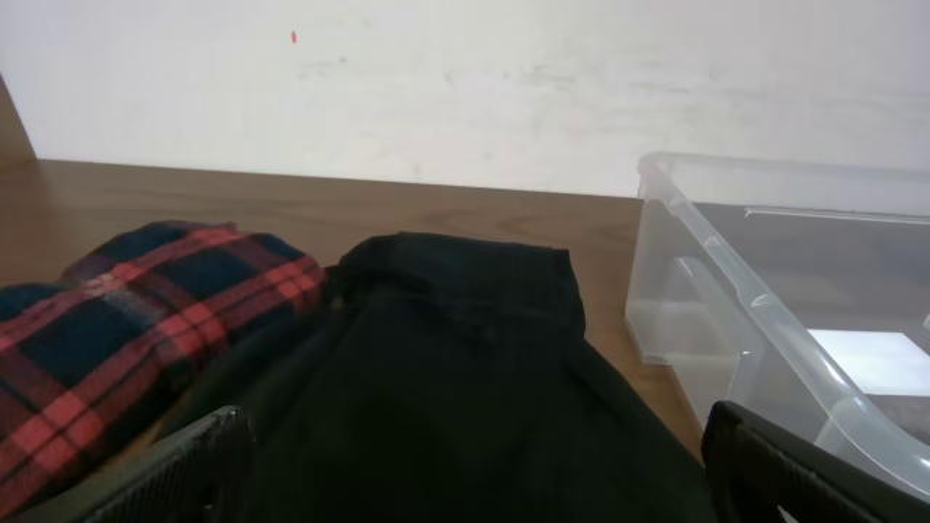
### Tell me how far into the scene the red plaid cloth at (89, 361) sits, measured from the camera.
25.5 cm.

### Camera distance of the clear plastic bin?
41.3 cm.

